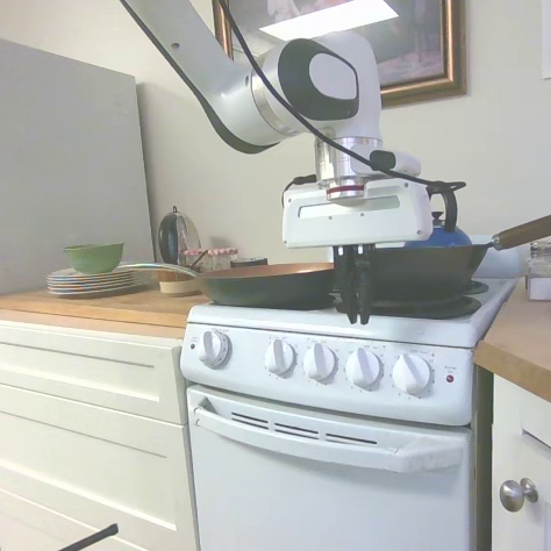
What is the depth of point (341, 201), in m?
0.575
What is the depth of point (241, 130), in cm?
54.2
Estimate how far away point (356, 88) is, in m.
0.513
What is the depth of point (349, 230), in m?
0.568
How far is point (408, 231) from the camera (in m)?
0.530
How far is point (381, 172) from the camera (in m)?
0.528
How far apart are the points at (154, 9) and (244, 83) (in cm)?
10.9
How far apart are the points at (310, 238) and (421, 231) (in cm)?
14.8
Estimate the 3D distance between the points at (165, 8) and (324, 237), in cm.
30.1
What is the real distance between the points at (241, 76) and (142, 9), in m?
0.112
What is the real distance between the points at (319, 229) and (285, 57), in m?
0.207
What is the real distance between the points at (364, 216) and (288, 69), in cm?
18.6
